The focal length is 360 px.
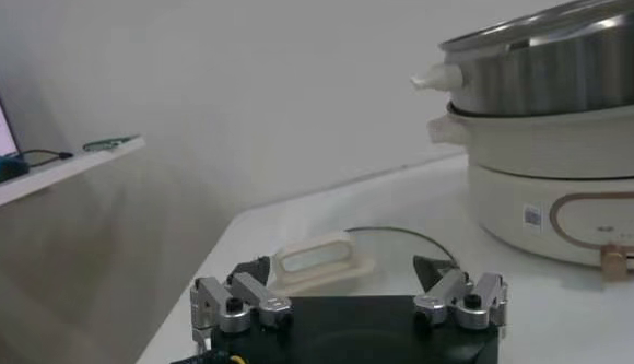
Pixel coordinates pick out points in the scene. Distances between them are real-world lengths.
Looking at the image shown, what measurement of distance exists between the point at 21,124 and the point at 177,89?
1.174 feet

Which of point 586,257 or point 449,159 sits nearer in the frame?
point 586,257

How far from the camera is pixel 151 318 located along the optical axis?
88.2cm

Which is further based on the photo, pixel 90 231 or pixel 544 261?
pixel 90 231

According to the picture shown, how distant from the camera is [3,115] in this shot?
0.654 m

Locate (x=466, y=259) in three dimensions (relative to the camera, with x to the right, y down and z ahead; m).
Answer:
(0.159, 0.083, 0.382)

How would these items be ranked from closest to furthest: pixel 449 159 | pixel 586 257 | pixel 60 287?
1. pixel 586 257
2. pixel 449 159
3. pixel 60 287

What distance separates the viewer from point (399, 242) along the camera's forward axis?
0.457 meters

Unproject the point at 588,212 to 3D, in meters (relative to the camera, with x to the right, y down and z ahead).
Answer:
(0.221, 0.025, 0.288)

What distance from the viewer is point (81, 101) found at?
0.731m

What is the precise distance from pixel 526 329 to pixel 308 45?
561 millimetres

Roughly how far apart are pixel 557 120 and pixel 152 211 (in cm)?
76.2

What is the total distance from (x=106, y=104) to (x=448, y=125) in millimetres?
669

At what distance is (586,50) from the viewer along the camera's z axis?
0.824 ft

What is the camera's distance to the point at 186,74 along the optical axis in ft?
2.287

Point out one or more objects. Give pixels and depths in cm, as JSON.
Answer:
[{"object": "steamer", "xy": [572, 73], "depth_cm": 26.2}]

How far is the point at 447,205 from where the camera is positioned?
51.5 cm

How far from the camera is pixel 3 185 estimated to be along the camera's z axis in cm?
41.6
